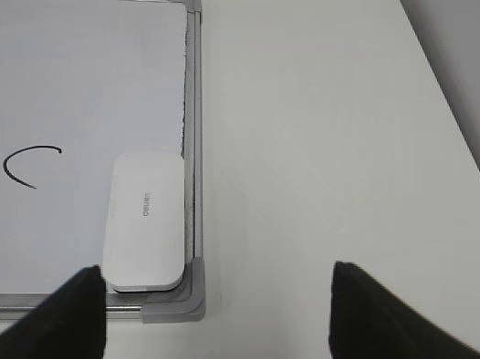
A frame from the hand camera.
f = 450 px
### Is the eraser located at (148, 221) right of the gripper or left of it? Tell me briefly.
Confirmed: left.

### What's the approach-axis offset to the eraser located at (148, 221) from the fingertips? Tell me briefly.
Looks like 21.5 cm.

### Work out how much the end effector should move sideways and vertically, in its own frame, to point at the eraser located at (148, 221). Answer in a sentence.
Move the gripper 5.1 cm to the left and 8.6 cm down.

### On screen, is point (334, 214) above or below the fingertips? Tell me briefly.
In the photo, point (334, 214) is above the fingertips.

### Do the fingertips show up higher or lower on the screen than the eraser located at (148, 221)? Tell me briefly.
In the picture, the fingertips appear lower than the eraser located at (148, 221).

